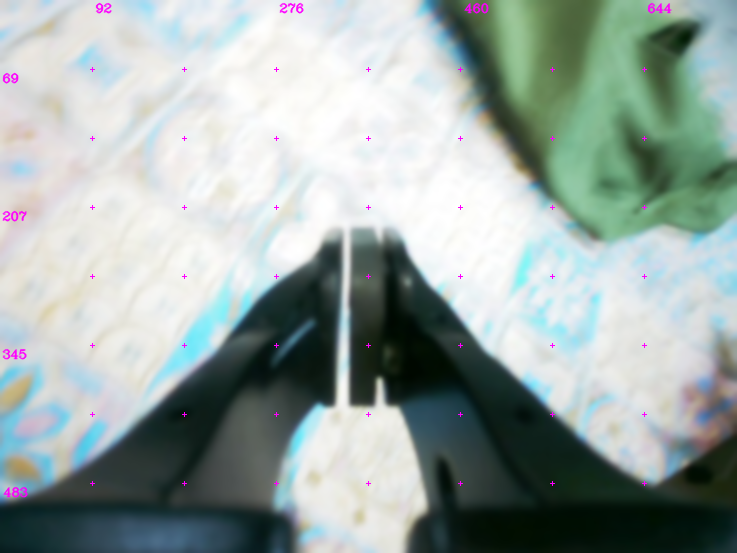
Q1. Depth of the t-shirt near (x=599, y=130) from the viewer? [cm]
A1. 41.1cm.

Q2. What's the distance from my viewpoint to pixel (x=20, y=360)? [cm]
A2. 19.2cm.

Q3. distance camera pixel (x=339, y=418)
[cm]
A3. 24.3cm.

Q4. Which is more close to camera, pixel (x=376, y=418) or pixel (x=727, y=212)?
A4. Pixel (x=376, y=418).

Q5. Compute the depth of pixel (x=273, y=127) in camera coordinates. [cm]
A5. 28.9cm.

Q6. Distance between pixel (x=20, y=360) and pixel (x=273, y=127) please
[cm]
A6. 19.9cm.

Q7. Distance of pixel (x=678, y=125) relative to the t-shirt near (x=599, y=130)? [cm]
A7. 12.4cm.

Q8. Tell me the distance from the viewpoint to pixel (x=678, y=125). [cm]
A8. 45.8cm.

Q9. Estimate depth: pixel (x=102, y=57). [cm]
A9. 25.6cm.

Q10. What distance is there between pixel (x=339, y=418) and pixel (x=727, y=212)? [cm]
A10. 50.1cm.

